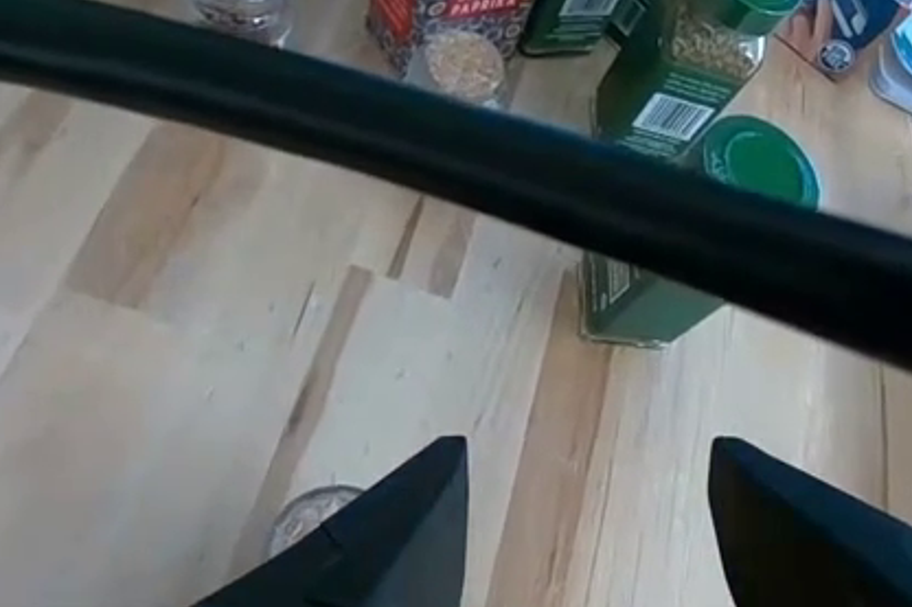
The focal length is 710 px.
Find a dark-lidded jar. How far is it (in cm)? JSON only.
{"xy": [685, 64], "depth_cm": 27.9}
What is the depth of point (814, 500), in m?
0.08
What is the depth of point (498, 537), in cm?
26.6
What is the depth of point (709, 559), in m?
0.29
